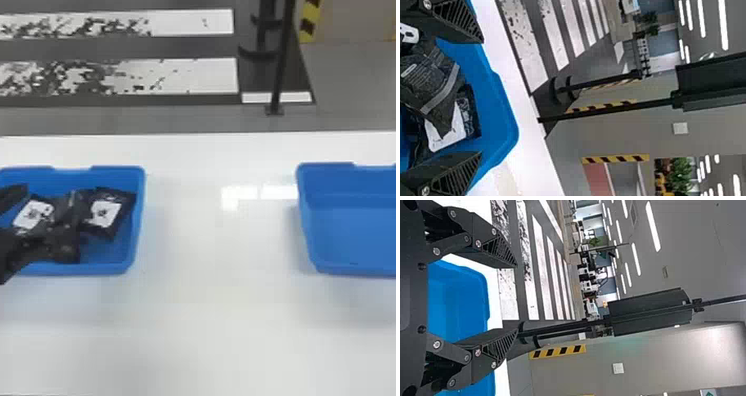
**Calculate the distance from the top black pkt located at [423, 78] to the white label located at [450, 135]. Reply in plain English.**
The distance of the top black pkt located at [423, 78] from the white label located at [450, 135] is about 0.09 metres.

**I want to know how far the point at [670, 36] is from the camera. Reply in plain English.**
In this image, the depth of the point at [670, 36] is roughly 11.23 metres.

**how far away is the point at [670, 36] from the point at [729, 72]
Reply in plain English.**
The actual distance between the point at [729, 72] and the point at [670, 36] is close to 10.87 metres.

